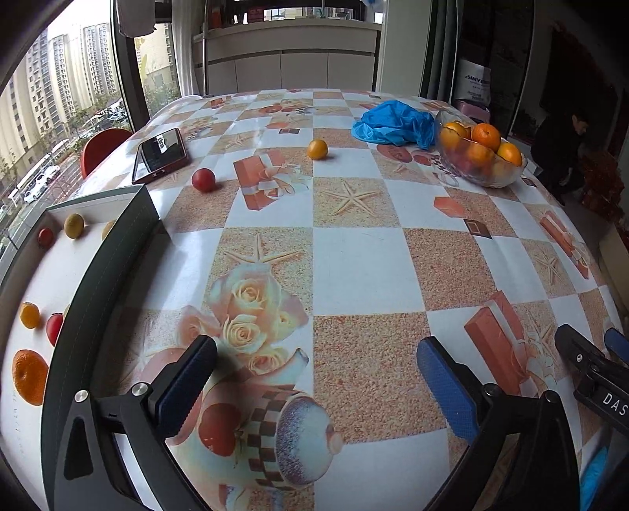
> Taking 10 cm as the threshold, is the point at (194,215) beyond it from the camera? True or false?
True.
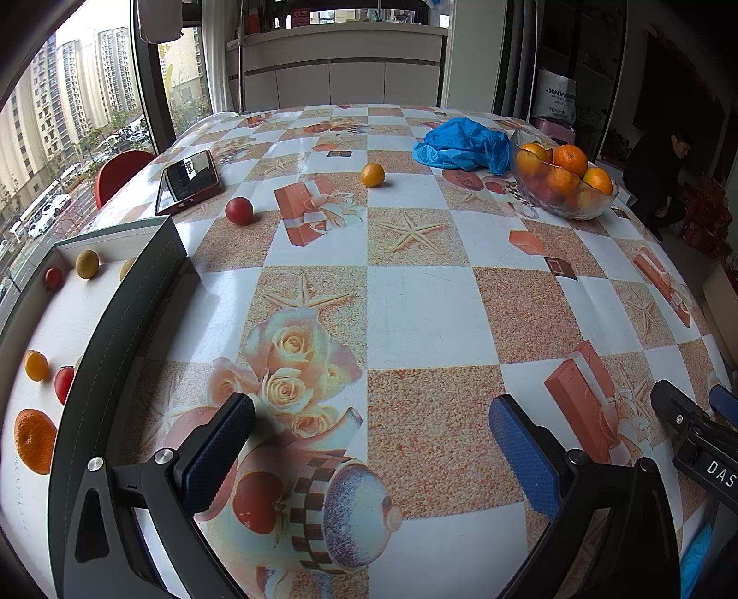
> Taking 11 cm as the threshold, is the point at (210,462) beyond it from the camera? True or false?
False.
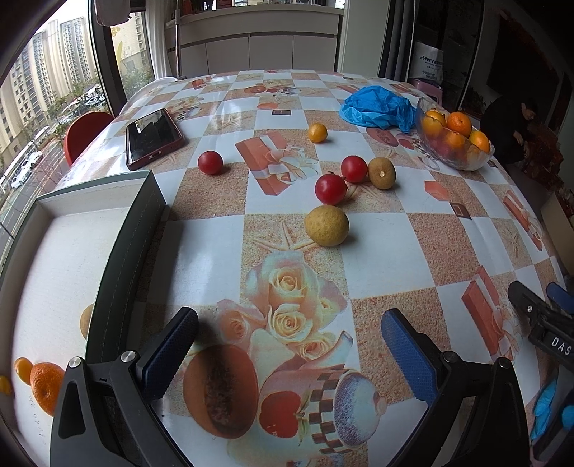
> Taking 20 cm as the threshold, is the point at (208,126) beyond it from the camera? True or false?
True.
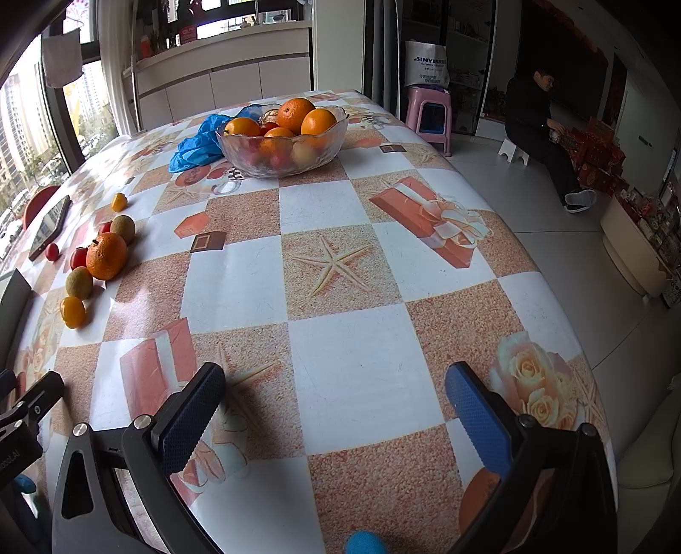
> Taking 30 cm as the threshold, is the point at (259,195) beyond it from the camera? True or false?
False.
